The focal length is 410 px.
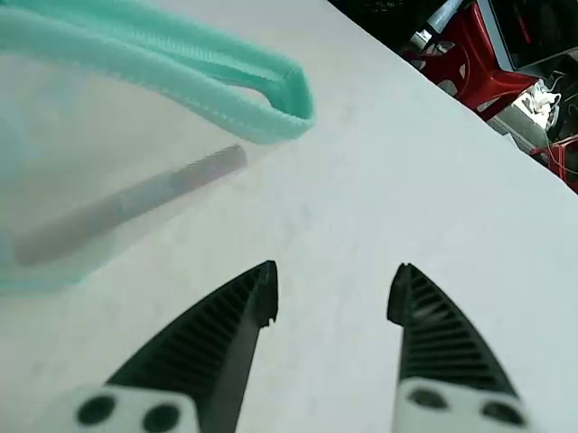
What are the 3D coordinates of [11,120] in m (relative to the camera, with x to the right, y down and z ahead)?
(-0.205, -0.069, 0.290)

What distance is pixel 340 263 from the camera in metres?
0.366

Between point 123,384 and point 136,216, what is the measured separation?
24.2 cm

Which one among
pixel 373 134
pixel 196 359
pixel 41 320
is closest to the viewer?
pixel 196 359

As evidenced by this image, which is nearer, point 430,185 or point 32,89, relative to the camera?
point 32,89

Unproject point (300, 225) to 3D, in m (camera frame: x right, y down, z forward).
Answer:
(0.002, 0.007, 0.361)

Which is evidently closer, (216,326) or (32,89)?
(216,326)

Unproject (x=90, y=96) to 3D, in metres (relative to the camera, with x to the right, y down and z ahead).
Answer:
(-0.162, -0.094, 0.319)

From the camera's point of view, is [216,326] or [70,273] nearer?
[216,326]

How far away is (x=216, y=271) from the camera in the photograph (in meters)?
0.319

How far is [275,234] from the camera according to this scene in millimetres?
348

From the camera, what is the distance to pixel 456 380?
0.086 metres

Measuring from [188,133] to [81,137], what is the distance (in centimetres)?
7.9

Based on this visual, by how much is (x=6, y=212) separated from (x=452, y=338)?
0.959 ft

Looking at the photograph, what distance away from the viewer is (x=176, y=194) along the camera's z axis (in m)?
0.323

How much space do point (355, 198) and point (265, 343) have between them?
0.531 feet

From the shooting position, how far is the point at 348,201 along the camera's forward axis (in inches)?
15.38

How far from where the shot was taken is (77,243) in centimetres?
28.4

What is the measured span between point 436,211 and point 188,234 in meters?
0.262

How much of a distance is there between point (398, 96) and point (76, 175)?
339 mm

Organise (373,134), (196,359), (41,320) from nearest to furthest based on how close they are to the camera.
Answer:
(196,359), (41,320), (373,134)

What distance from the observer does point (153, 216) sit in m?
0.311

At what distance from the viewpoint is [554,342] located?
1.475 feet
